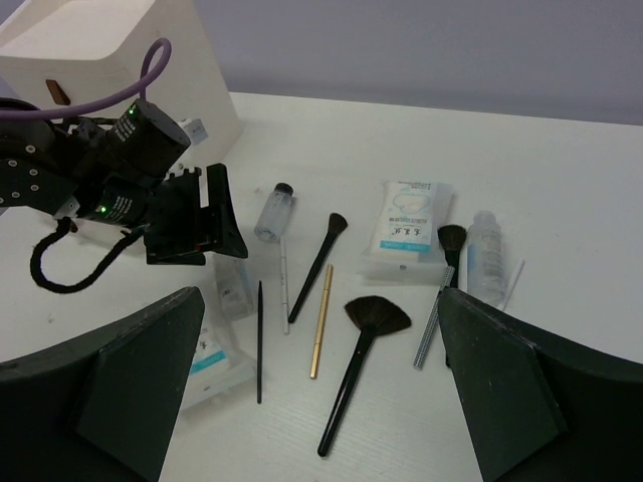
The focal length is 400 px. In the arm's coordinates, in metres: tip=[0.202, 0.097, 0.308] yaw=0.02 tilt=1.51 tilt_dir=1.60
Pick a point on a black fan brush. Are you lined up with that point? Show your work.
Black fan brush: at (374, 315)
Where the gripper would land if it went straight down: (375, 446)
Offset right in the picture ≈ 0.010 m
Offset up in the picture ≈ 0.138 m
Picture right, in the arm's axes = (cos(yaw), sin(yaw)) = (cos(0.02), sin(0.02)) = (1.000, 0.020)
Picture up, in the arm's axes = (-sin(yaw), cos(yaw)) = (-0.020, 1.000)
Move = offset right * picture right + offset up * picture up = 0.010 * (1.000, 0.020) + 0.138 * (-0.020, 1.000) = (0.007, 0.138) m
New position = tip + move = (0.202, 0.097) + (0.007, 0.138) = (0.209, 0.235) m
Distance to move = sqrt(0.007^2 + 0.138^2) = 0.138 m
Lined up (within 0.02 m)? 0.138 >= 0.02, so no
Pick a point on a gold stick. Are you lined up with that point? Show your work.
Gold stick: at (329, 270)
Where the gripper would land if it went straight down: (375, 446)
Offset right in the picture ≈ -0.044 m
Offset up in the picture ≈ 0.210 m
Picture right, in the arm's axes = (cos(yaw), sin(yaw)) = (cos(0.02), sin(0.02)) = (1.000, 0.020)
Picture up, in the arm's axes = (-sin(yaw), cos(yaw)) = (-0.020, 1.000)
Move = offset right * picture right + offset up * picture up = -0.044 * (1.000, 0.020) + 0.210 * (-0.020, 1.000) = (-0.048, 0.209) m
New position = tip + move = (0.202, 0.097) + (-0.048, 0.209) = (0.154, 0.306) m
Distance to move = sqrt((-0.048)^2 + 0.209^2) = 0.214 m
Lined up (within 0.02 m)? 0.214 >= 0.02, so no
